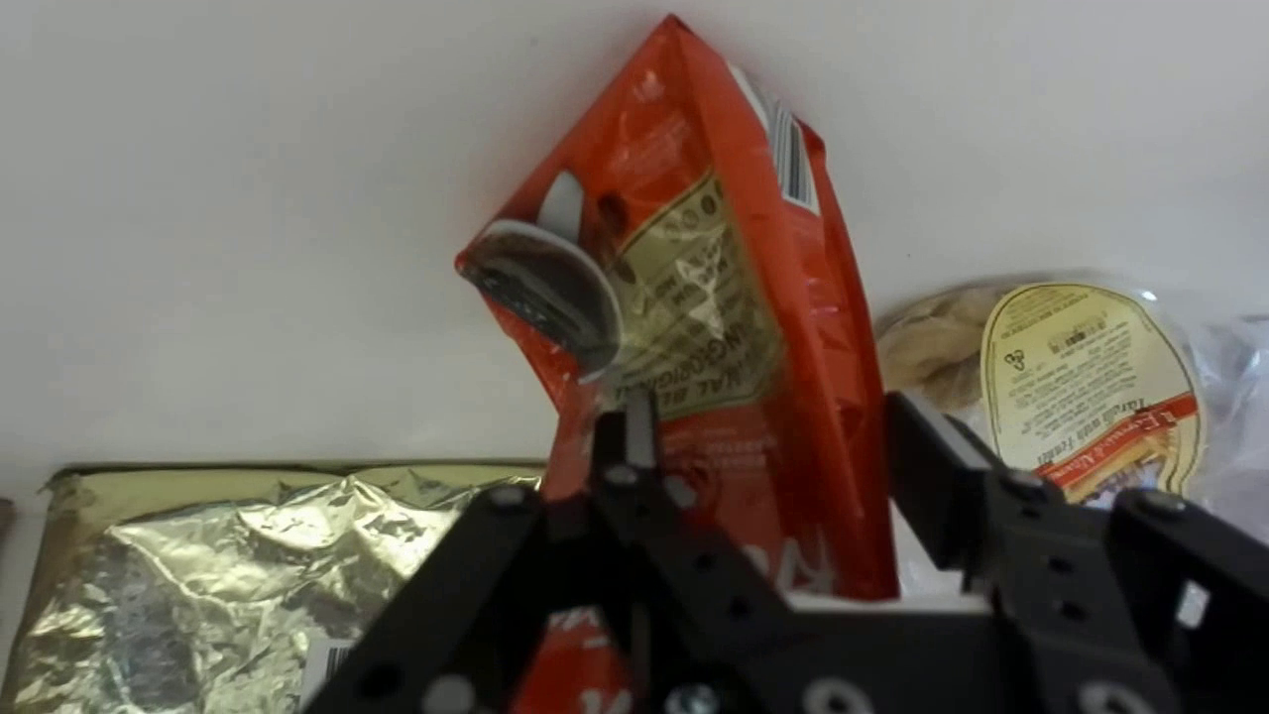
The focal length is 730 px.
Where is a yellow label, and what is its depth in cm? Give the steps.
Pixel: (1095, 419)
Opposite edges: (985, 407), (1189, 376)
Apparent size = √((1189 - 985)² + (407 - 376)²) = 206 px
Physical size ≈ 7.7 cm
Depth = focal length × physical size / apparent size = 730 × 7.7 / 206 = 27.3 cm
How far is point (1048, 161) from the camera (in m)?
0.245
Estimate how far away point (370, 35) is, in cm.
19.0
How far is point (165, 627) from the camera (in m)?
0.322
